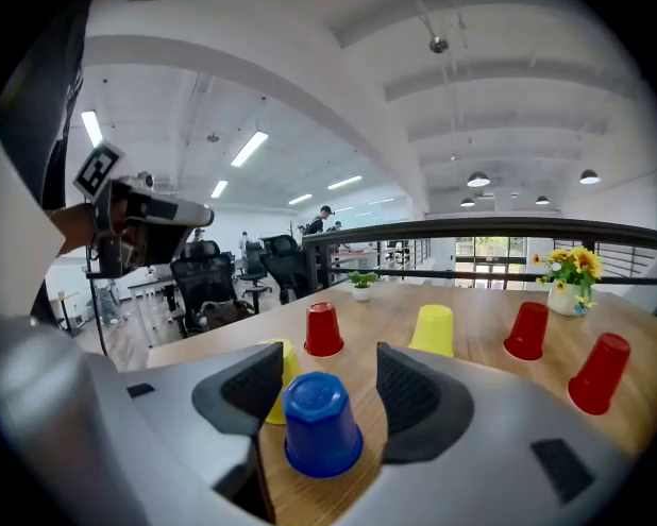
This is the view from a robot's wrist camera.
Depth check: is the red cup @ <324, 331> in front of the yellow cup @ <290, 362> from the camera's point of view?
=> No.
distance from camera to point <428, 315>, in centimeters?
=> 19.7 cm.
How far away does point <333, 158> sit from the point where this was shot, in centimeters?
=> 433.6 cm.
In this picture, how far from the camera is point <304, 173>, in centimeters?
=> 508.6 cm.
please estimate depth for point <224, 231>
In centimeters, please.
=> 490.1 cm.
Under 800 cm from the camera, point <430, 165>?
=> Yes.
